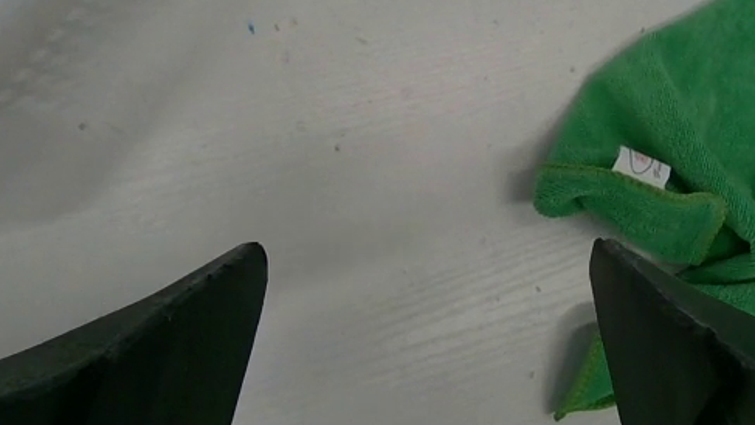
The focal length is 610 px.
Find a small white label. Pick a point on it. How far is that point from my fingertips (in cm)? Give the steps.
Where the fingertips would meet: at (429, 247), depth ≈ 14.8 cm
Small white label: at (633, 165), depth ≈ 25.6 cm
Ahead = object depth - fingertip depth = 25.6 - 14.8 = 10.8 cm
Right of the fingertips ≈ 8.0 cm
Down from the fingertips ≈ -1.7 cm
Total distance = sqrt(ahead^2 + right^2 + down^2) = sqrt(10.8^2 + 8.0^2 + (-1.7)^2) = 13.5 cm
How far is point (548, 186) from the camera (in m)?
0.261
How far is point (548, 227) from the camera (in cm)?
28.8
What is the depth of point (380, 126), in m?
0.271
